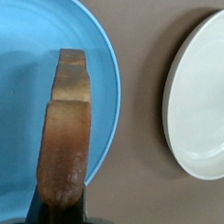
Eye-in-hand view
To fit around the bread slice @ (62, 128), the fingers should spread 1.9 centimetres.
